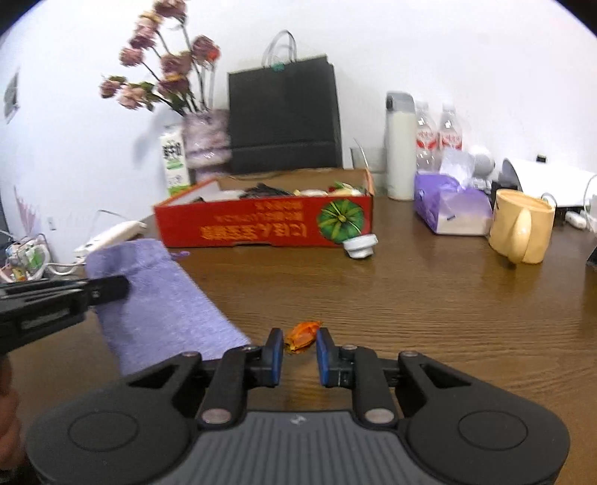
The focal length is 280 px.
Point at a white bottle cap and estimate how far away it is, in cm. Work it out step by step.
Location: (359, 245)
Edge pixels: (346, 252), (377, 242)
Apparent size = √((377 - 346)² + (252 - 242)²) = 33 px
Physical size ≈ 3.8 cm
Distance from the camera = focal length · physical size / apparent size = 280 · 3.8 / 33 = 32.2 cm
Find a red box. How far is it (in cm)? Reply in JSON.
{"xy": [261, 224], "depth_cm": 35.9}
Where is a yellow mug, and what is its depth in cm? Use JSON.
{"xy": [521, 226], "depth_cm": 23.8}
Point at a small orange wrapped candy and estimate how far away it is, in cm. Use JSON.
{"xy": [301, 335], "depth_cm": 15.1}
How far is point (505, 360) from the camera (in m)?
0.161
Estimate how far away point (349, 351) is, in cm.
9.9
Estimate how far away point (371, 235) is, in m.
0.316
